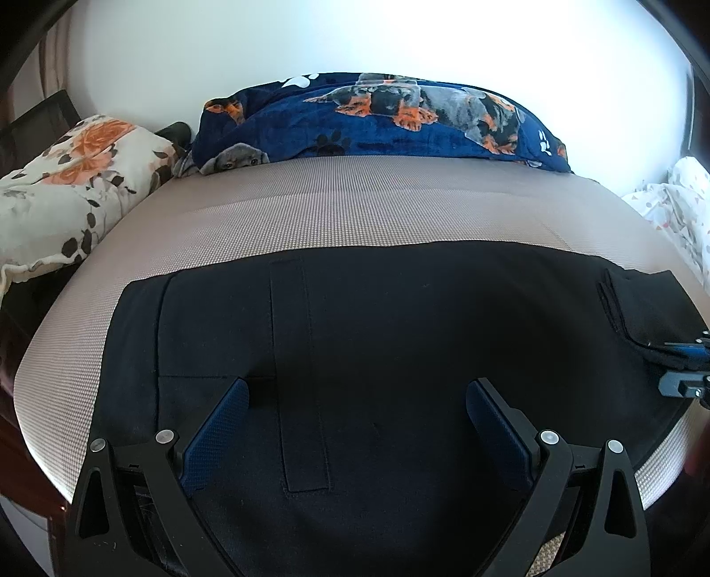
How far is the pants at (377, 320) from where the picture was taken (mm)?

126

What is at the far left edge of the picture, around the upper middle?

A white pillow or cloth with an orange floral print

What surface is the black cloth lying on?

A beige, woven-textured padded surface, like a mattress

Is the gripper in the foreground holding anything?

No, its jaws are open and nothing is gripped between them, though black fabric lies just beyond.

